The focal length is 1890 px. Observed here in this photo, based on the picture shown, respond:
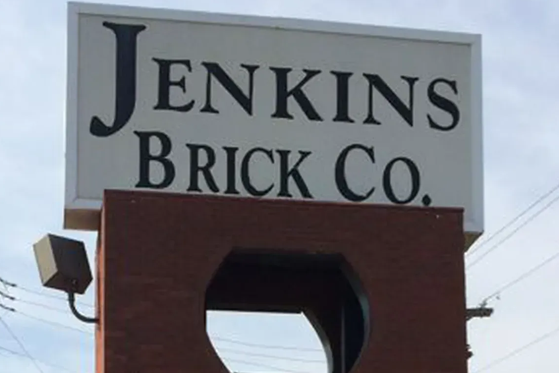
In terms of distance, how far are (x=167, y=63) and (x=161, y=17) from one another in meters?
0.49

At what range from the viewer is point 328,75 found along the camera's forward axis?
19.4 meters

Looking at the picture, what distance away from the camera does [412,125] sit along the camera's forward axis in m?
19.5

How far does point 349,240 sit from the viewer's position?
1861 cm

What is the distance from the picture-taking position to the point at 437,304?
1857cm

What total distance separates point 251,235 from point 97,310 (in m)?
1.74

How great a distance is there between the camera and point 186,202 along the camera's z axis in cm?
1833

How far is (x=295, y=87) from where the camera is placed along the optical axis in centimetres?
1930

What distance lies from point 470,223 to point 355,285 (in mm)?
1418

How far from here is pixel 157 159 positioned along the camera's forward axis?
739 inches

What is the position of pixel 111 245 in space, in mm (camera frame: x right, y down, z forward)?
(-1610, 564, 18058)

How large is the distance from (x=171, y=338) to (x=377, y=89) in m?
3.56

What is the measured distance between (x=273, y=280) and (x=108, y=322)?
3.24 metres

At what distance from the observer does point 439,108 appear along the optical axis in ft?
64.4

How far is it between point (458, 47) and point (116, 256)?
4417mm

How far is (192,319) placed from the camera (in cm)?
1798

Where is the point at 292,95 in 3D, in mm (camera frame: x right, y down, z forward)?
(128, -933, 19280)

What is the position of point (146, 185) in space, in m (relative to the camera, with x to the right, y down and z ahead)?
(-1.32, -0.01, 18.64)
